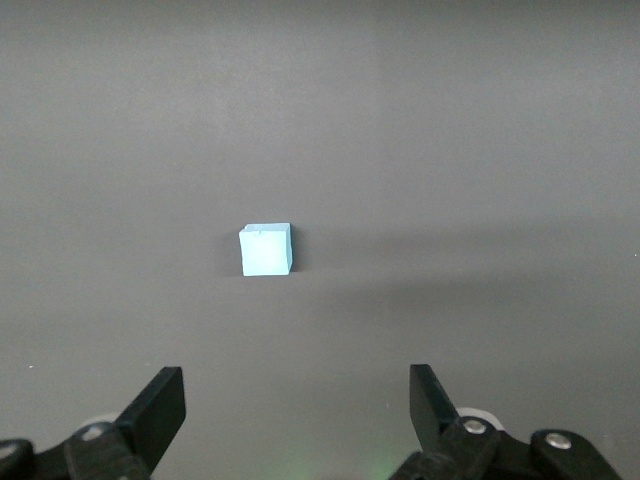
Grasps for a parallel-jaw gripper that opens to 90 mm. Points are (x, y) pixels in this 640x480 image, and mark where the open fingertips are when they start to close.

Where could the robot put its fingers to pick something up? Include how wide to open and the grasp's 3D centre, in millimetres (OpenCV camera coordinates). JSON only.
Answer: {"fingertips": [[238, 248], [296, 246]], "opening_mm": 81, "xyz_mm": [-76, 5, 533]}

